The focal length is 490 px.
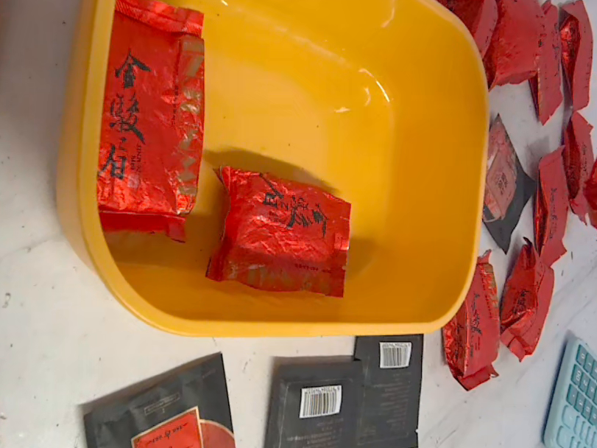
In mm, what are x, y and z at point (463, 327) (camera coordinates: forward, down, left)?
(405, 75, -124)

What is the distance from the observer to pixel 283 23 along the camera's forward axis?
27.6 centimetres

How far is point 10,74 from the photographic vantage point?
0.612 ft

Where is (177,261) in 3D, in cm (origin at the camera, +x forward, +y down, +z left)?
(23.9, 1.7, 6.0)

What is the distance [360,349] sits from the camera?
13.45 inches

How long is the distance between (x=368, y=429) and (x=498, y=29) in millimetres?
313

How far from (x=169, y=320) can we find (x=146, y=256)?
2.64 inches

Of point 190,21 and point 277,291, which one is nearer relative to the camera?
point 190,21

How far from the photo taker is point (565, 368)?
58.1cm

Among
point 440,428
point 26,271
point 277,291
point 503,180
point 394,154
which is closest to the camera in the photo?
point 26,271

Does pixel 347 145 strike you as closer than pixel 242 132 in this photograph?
No

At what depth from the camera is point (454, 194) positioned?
321mm

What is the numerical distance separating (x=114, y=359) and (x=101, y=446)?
0.036 metres

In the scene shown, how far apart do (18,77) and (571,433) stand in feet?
2.025

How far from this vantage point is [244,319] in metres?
0.196

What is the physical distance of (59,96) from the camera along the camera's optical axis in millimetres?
200

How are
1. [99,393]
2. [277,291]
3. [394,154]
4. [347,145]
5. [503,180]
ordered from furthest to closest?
[503,180] > [394,154] > [347,145] > [277,291] > [99,393]

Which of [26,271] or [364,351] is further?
[364,351]

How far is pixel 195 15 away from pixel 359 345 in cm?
22.1

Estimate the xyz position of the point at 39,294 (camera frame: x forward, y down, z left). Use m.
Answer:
(0.197, 0.028, 0.110)

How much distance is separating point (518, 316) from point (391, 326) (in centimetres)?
26.1

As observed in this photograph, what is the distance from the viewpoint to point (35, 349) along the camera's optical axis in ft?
0.645

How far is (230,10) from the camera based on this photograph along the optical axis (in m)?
0.256
